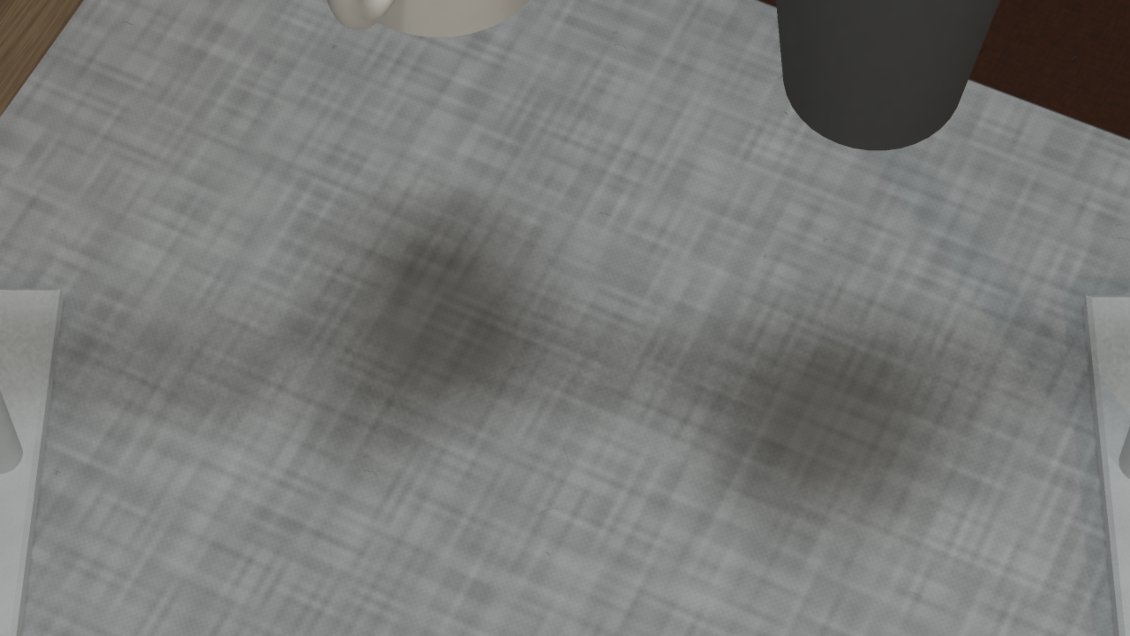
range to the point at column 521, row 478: 112 centimetres
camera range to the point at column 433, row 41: 123 centimetres
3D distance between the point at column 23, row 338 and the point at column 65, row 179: 9 centimetres
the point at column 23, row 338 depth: 114 centimetres
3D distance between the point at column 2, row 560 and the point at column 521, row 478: 21 centimetres
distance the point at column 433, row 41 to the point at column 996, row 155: 25 centimetres
